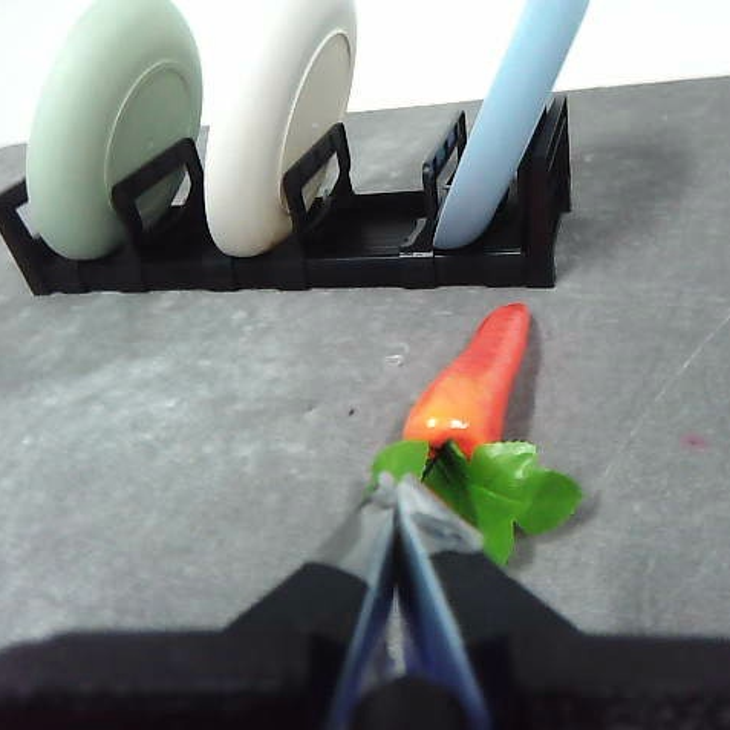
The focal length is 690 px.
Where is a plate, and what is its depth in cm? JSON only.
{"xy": [547, 29], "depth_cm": 32.5}
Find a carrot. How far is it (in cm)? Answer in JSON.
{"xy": [462, 406], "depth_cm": 28.4}
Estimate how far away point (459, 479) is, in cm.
26.4
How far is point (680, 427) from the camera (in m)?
0.300
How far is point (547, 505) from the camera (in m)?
0.252
